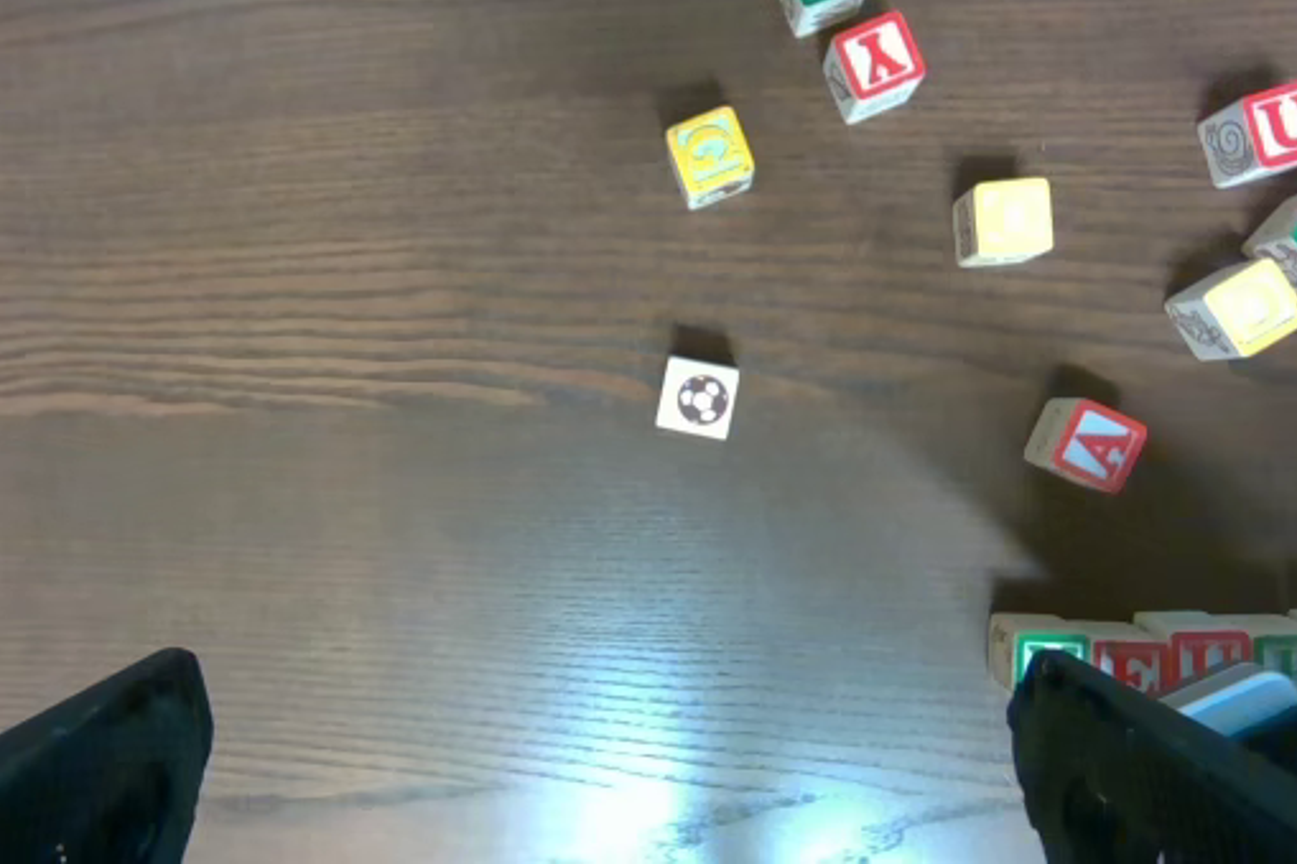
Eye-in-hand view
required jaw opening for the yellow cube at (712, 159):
1.2 in
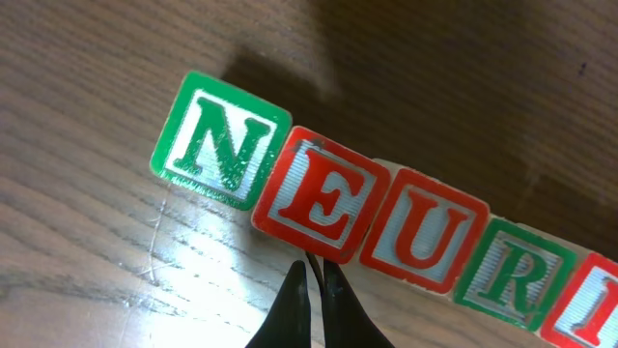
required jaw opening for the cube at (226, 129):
1.1 in
